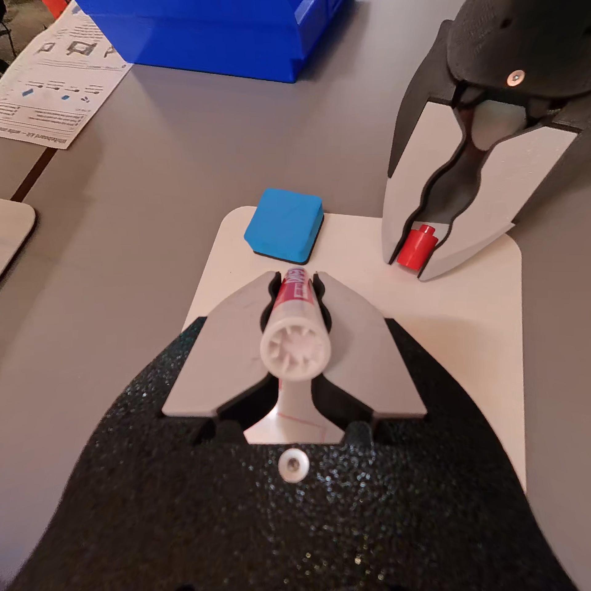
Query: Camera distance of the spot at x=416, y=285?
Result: Around 0.177 m.
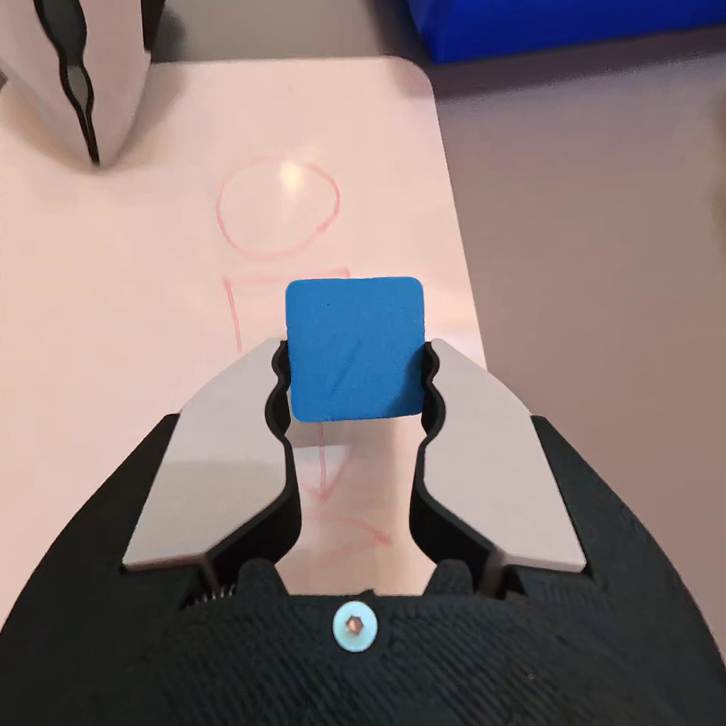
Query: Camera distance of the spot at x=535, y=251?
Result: Around 0.213 m.
